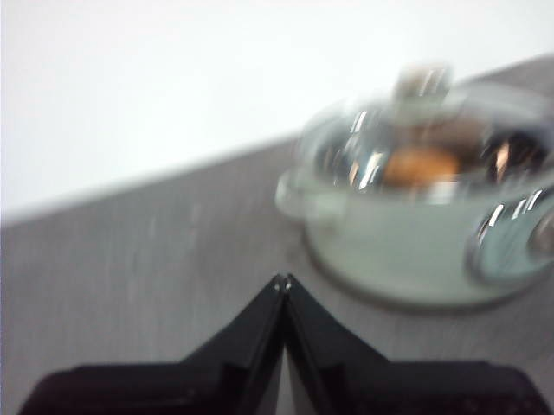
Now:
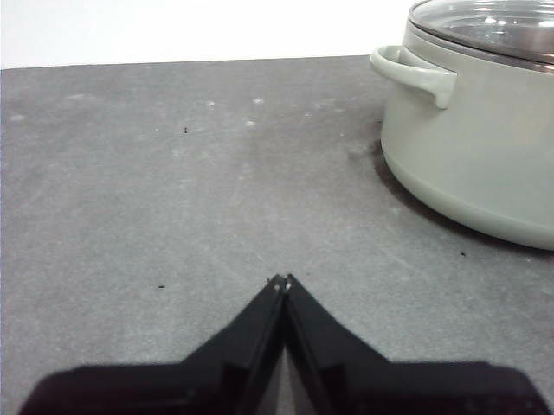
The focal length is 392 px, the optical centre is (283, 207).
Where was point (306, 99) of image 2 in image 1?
[238, 201]
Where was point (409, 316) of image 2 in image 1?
out of view
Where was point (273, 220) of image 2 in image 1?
hidden
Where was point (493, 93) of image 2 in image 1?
[372, 215]
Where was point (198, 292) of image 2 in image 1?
out of view
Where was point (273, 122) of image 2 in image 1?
[215, 235]
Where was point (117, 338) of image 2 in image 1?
out of view
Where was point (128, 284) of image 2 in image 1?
out of view
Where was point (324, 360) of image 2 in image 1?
on the gripper
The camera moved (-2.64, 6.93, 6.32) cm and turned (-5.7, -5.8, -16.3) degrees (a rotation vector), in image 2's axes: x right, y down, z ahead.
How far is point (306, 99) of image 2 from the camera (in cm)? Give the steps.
Match in image 1: (238, 201)
Lens distortion: small
With the camera's turn undone = (238, 201) rotated by (5.7, 5.8, 16.3) degrees = (286, 156)
Shift in y = 156 - 99 = 57 px
Pixels from centre = 156 - 207 = -51 px
Depth = (focal length * move down - pixels from centre * move ahead) / shift = (392 * 6.93 - (-51) * 6.32) / 57 = (2716.56 - (-322.32)) / 57 = 3038.88 / 57 = 53.3 cm
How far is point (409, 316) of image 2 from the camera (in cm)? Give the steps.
Match in image 1: out of view, so can't triangulate
Estimated depth: about 24.7 cm
